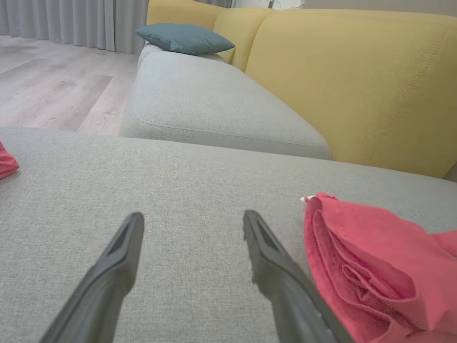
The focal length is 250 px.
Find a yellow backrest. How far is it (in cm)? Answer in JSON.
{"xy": [377, 77], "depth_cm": 60.4}
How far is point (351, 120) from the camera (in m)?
0.671
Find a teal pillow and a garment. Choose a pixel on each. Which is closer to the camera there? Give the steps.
Teal pillow: pixel (181, 37), depth ≈ 147.9 cm
Garment: pixel (377, 269), depth ≈ 17.6 cm
Depths: 17.6 < 147.9
Closer to the camera: garment
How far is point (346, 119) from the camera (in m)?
0.689
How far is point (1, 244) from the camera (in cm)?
19.9
